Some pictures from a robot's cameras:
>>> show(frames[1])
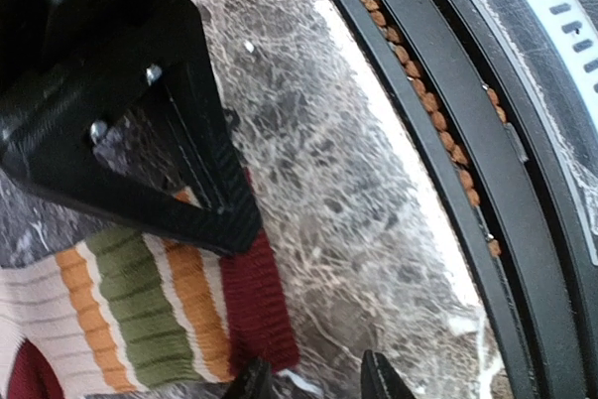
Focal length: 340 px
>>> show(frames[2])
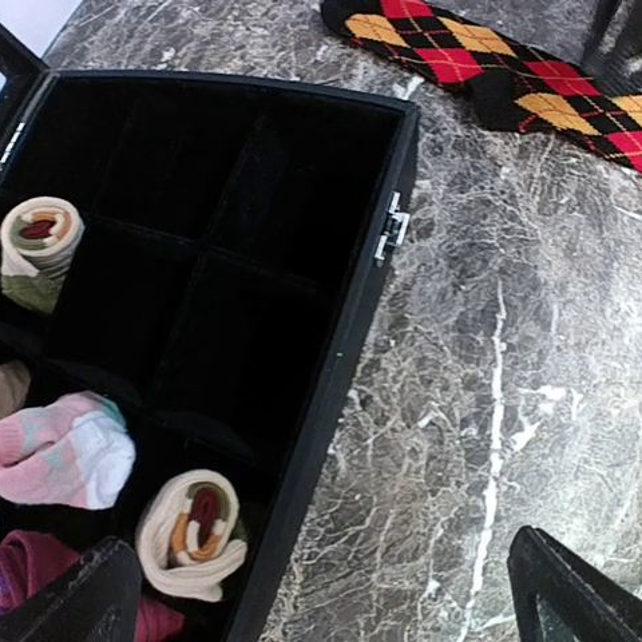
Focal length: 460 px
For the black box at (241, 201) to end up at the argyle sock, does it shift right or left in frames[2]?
Right

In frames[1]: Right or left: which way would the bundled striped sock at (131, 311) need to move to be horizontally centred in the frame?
Right

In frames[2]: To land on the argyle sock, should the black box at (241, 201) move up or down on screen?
Up

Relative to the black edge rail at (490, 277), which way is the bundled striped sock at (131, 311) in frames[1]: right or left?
Left

